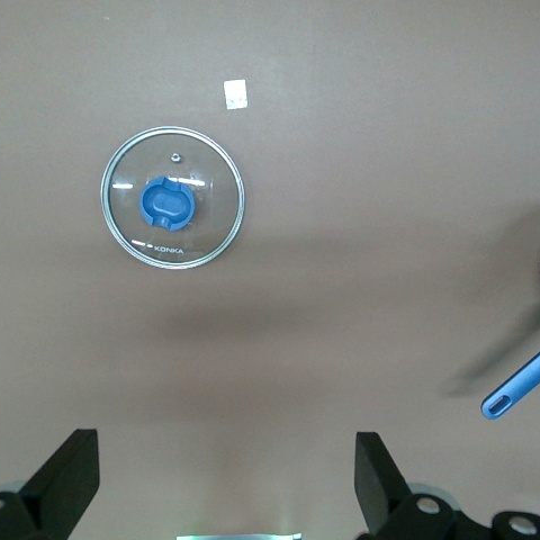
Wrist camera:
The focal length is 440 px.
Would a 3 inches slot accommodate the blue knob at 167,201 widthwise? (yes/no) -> yes
